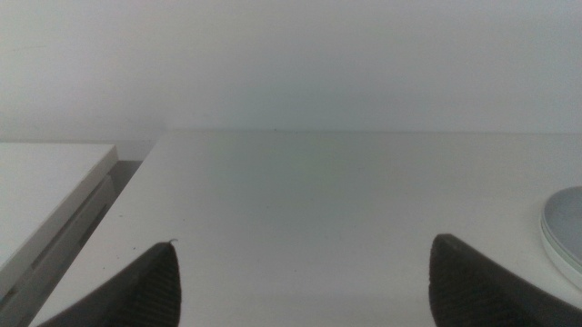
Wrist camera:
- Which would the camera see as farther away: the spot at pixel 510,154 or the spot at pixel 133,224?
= spot at pixel 510,154
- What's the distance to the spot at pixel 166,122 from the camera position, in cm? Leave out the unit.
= 63.4
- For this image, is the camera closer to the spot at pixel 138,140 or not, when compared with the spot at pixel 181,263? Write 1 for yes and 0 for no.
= 0
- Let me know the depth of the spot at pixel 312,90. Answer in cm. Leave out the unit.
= 60.6
